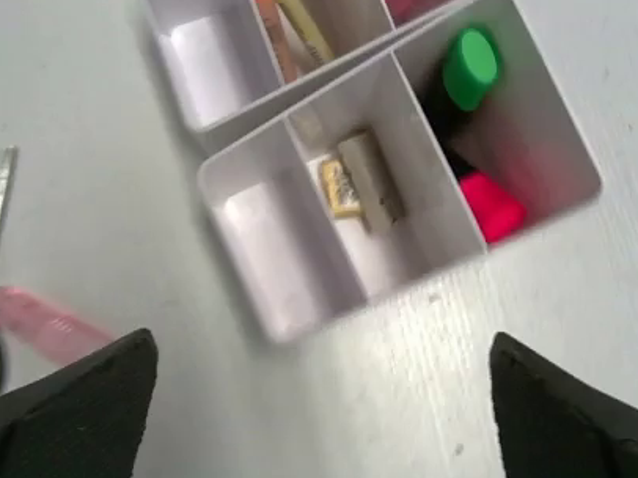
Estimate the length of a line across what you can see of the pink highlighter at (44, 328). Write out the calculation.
True size: about 2.6 cm
Edges: (33, 348), (56, 307)
Size in the image = sqrt((56 - 33)^2 + (348 - 307)^2) = 47 px
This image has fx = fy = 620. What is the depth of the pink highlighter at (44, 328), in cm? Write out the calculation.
Depth = focal length * true size / size in the image = 620 * 2.6 / 47 = 34.3 cm
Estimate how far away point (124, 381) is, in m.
0.130
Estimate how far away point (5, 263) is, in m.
0.351
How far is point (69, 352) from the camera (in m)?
0.338
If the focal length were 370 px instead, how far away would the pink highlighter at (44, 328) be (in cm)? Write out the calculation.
Depth = focal length * true size / size in the image = 370 * 2.6 / 47 = 20.5 cm
